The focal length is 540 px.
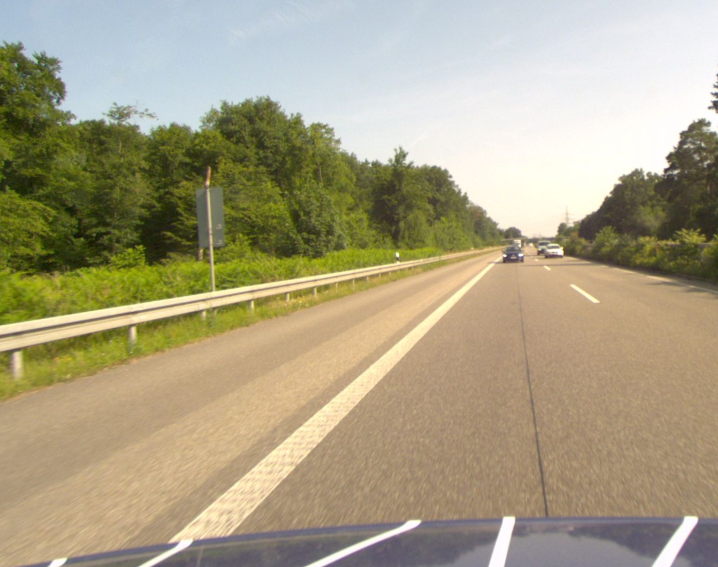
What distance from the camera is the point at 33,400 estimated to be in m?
7.70

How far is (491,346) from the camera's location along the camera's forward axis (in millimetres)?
8592

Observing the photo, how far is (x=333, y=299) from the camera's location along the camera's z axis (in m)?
17.5

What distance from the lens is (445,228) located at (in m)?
72.4

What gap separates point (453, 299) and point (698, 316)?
7625 millimetres

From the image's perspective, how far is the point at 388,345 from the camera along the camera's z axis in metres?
9.60

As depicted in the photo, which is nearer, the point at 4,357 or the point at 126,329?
the point at 4,357

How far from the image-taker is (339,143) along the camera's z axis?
2827 inches

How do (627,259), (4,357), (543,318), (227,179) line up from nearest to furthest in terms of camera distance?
(4,357)
(543,318)
(627,259)
(227,179)

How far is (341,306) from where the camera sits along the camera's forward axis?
1657 centimetres

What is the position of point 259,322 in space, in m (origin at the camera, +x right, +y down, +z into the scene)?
(-1.96, 0.83, 13.14)

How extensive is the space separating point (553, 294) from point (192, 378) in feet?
36.5

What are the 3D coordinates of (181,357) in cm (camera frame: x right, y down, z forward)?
(-268, 117, 1008)

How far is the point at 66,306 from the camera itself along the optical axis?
10219 millimetres

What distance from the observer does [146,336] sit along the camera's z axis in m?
10.8

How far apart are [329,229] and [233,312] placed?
52.9 feet

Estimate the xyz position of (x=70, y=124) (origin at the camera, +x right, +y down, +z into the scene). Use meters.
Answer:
(-26.55, -15.79, 61.82)

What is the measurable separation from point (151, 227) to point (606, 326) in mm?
69092

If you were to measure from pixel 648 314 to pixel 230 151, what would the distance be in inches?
2264

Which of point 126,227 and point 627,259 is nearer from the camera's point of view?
point 627,259

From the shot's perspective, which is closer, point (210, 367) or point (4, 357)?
point (4, 357)

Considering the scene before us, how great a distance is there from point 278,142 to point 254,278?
5224cm

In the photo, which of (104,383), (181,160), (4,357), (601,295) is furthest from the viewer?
(181,160)
